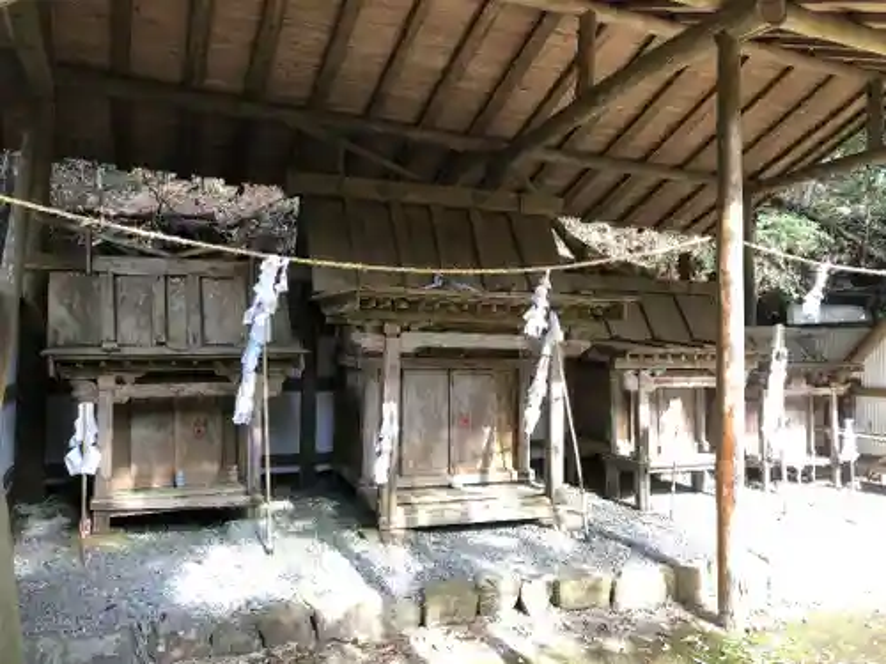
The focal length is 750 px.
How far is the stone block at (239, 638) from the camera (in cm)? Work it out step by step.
Edge pixels: (210, 639), (261, 639)
True size ≈ 35.6 cm
Size in the image = 261 - 210 = 51 px
Distance from the camera = focal length * true size / size in the image = 750 * 35.6 / 51 = 523.5 cm
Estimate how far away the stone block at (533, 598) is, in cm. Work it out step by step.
Edge pixels: (536, 576), (536, 615)
True size ≈ 31.7 cm
Size in the image = 615 - 576 = 39 px
Distance from the camera = focal length * true size / size in the image = 750 * 31.7 / 39 = 609.6 cm
